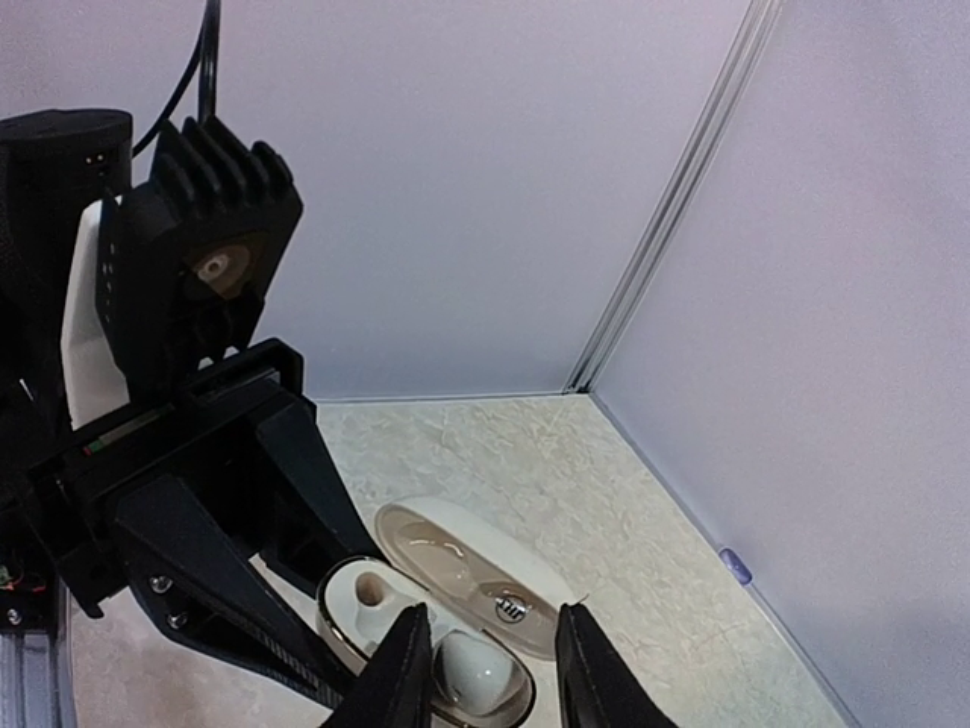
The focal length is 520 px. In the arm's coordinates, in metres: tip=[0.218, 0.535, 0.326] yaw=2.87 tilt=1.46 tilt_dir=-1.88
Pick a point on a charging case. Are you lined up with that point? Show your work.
Charging case: at (482, 584)
Spot straight below the gripper: (484, 641)
Offset right in the picture ≈ -0.002 m
Offset up in the picture ≈ 0.013 m
Picture right, in the arm's axes = (cos(yaw), sin(yaw)) = (cos(2.87), sin(2.87)) = (-0.963, 0.268)
Picture up, in the arm's axes = (-sin(yaw), cos(yaw)) = (-0.268, -0.963)
Move = offset right · picture right + offset up · picture up = -0.002 · (-0.963, 0.268) + 0.013 · (-0.268, -0.963) = (-0.002, -0.013) m
New position = tip + move = (0.218, 0.535) + (-0.002, -0.013) = (0.216, 0.522) m
Distance to move = √((-0.002)² + (-0.013)²) = 0.013 m
Lined up (within 0.02 m)? 0.013 < 0.02, so yes
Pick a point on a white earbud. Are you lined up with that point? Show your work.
White earbud: at (476, 675)
Spot straight below the gripper: (484, 641)
Offset right in the picture ≈ -0.002 m
Offset up in the picture ≈ -0.008 m
Picture right, in the arm's axes = (cos(yaw), sin(yaw)) = (cos(2.87), sin(2.87)) = (-0.963, 0.268)
Picture up, in the arm's axes = (-sin(yaw), cos(yaw)) = (-0.268, -0.963)
Move = offset right · picture right + offset up · picture up = -0.002 · (-0.963, 0.268) + (-0.008) · (-0.268, -0.963) = (0.004, 0.007) m
New position = tip + move = (0.218, 0.535) + (0.004, 0.007) = (0.222, 0.542) m
Distance to move = √(0.004² + 0.007²) = 0.008 m
Lined up (within 0.02 m)? 0.008 < 0.02, so yes
